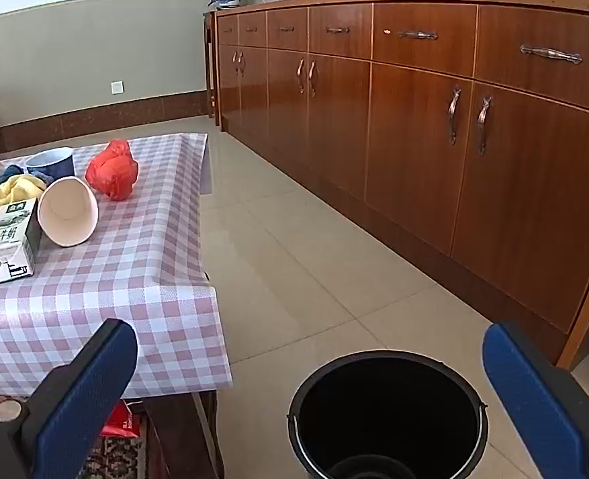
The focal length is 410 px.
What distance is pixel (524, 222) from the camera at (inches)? 30.5 in.
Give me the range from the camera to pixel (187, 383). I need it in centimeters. 40.3 cm.
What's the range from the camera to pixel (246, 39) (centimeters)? 186.7 cm.
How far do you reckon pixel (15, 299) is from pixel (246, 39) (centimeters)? 186.7 cm.
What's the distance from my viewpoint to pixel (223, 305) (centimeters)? 104.4 cm.
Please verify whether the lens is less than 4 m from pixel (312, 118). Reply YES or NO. YES.
